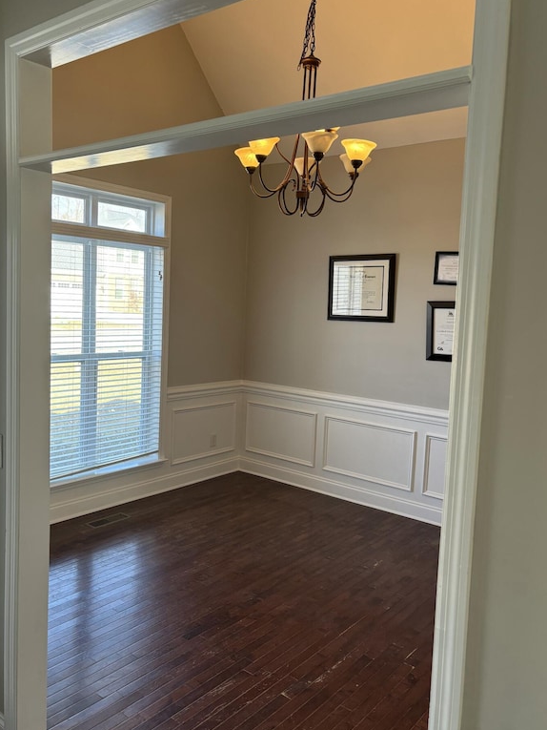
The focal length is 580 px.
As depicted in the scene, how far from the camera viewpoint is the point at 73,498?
425 centimetres

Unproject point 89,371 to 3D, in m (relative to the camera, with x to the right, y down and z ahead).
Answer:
(-1.37, 0.05, 4.25)

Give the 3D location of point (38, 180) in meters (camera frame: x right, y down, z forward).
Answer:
(-0.80, -0.62, 1.93)

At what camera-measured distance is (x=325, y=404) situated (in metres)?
5.08

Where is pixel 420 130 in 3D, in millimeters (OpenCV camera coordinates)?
(1103, -1758, 4324)

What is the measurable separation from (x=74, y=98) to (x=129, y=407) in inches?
90.3

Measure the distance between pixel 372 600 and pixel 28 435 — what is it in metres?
2.20

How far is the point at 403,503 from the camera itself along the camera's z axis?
4.66m

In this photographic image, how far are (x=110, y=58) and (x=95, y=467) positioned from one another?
3.00 m

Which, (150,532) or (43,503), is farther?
(150,532)

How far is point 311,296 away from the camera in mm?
5143

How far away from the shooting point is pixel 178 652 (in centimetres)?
271

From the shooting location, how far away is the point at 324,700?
2435 millimetres

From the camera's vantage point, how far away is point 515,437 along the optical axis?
40.4 inches

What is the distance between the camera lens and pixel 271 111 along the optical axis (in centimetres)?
128

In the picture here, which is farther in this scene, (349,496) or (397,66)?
(349,496)

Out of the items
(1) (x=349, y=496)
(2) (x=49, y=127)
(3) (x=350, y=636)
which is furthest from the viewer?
(1) (x=349, y=496)

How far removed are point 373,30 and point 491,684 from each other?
4.00m

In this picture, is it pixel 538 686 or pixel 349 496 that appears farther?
pixel 349 496

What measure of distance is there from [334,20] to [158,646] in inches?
158

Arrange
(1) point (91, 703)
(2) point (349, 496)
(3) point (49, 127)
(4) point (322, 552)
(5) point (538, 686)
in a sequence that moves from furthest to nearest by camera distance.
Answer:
(2) point (349, 496) > (4) point (322, 552) > (1) point (91, 703) > (3) point (49, 127) > (5) point (538, 686)

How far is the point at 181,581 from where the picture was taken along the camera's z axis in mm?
3394

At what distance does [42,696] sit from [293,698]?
100 centimetres
